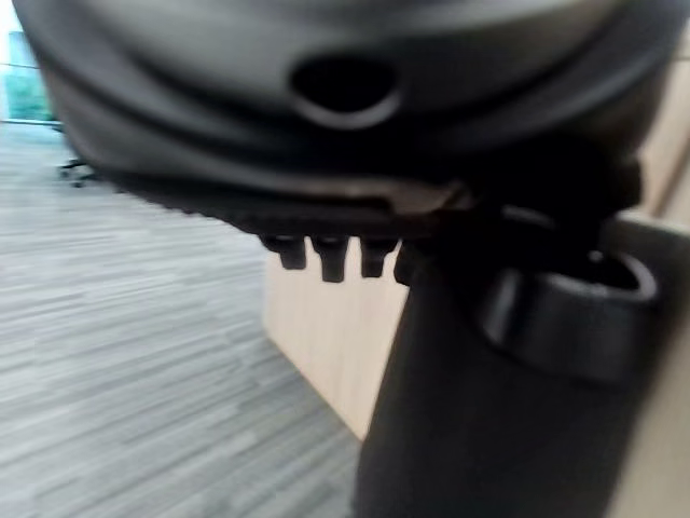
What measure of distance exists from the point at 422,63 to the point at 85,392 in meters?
1.05

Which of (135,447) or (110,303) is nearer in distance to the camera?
(135,447)

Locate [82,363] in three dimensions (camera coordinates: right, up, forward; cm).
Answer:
(-74.0, -22.3, 85.7)

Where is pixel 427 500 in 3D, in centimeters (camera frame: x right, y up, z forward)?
(1.5, -4.9, 7.1)

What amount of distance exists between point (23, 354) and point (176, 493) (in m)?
0.61

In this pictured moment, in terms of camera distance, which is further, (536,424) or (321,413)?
(321,413)

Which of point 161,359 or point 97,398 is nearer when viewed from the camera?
point 97,398

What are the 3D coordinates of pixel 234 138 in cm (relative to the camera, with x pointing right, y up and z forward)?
(-2.4, 2.7, 6.1)

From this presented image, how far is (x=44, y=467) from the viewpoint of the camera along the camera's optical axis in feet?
2.02

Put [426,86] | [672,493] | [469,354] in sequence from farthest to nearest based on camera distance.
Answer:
[672,493]
[469,354]
[426,86]

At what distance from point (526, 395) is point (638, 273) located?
0.03 metres

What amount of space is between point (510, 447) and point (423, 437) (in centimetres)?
1.7

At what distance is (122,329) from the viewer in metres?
0.99

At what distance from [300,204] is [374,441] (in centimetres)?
6.1

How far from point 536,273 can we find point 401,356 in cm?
3.2

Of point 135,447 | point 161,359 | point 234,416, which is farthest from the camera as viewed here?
point 161,359

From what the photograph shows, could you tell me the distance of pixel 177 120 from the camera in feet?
0.20

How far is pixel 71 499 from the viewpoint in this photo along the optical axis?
0.58 metres

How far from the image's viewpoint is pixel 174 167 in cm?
6.6

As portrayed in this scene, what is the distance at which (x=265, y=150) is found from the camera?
0.04 metres

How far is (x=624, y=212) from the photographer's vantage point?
65 mm

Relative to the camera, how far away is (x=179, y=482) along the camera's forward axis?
0.65 meters

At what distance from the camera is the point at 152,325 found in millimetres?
1038
